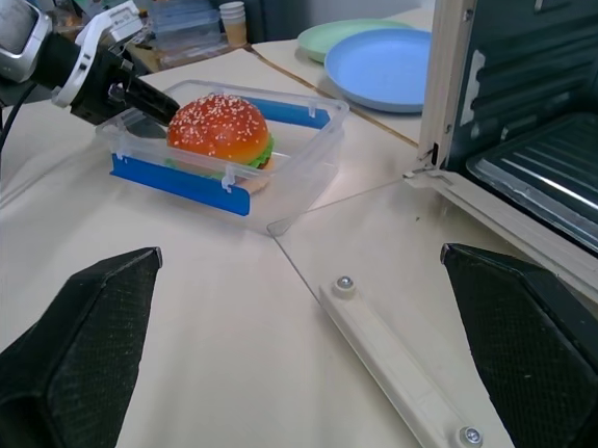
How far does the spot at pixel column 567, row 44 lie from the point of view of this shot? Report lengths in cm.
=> 31.6
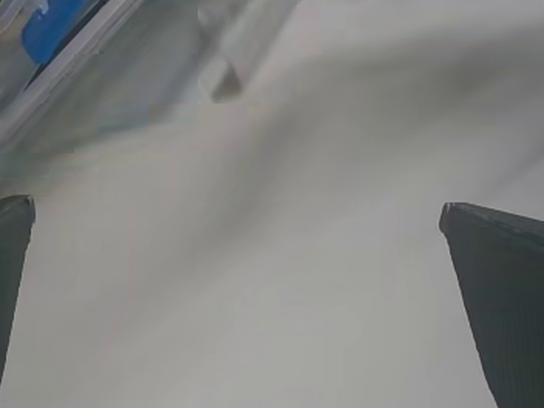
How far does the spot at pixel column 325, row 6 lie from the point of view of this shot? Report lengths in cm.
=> 42.7
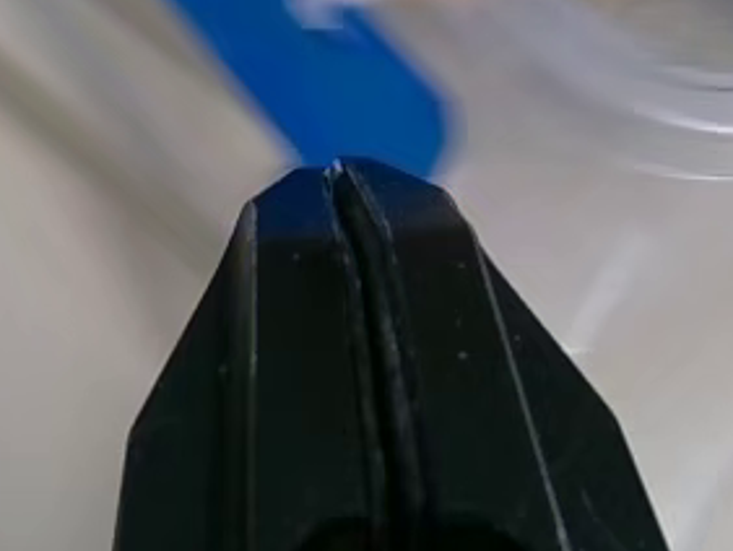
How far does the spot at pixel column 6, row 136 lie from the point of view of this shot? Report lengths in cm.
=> 18.7
